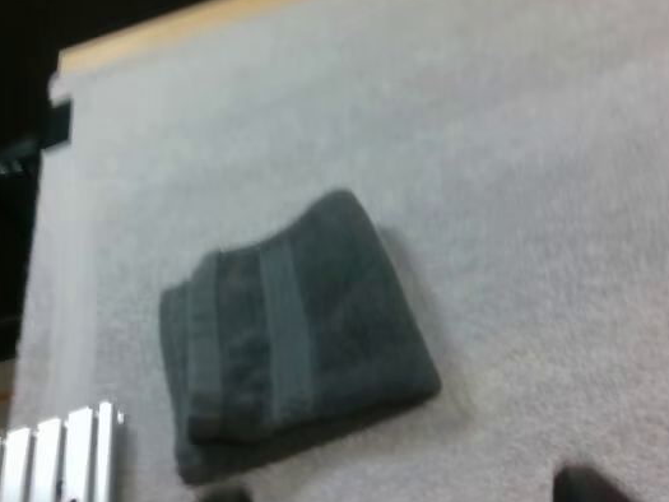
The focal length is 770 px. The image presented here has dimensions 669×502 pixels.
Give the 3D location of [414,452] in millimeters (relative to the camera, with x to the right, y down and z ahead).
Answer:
(38, 97, 369)

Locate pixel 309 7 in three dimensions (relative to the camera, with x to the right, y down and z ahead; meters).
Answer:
(-0.020, -0.198, 0.642)

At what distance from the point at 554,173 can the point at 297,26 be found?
10.84 inches

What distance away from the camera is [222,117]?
580mm

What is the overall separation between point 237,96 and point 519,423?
344 millimetres

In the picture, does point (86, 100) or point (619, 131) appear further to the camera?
point (86, 100)

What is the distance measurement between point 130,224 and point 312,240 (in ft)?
0.511

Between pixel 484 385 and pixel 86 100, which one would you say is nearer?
pixel 484 385

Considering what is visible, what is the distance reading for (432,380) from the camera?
386 mm

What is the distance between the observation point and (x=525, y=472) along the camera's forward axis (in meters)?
0.346

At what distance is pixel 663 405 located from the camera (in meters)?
0.345

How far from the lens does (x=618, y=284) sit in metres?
0.387

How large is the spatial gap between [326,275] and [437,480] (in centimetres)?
12.6

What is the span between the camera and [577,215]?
42.0 cm

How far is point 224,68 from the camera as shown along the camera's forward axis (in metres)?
0.621

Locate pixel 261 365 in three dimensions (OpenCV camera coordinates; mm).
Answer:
(-38, 59, 402)

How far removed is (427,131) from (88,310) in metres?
0.244

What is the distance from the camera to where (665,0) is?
1.696 ft

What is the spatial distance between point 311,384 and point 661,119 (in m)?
0.253

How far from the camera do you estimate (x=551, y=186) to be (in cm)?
44.2

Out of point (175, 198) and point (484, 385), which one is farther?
point (175, 198)
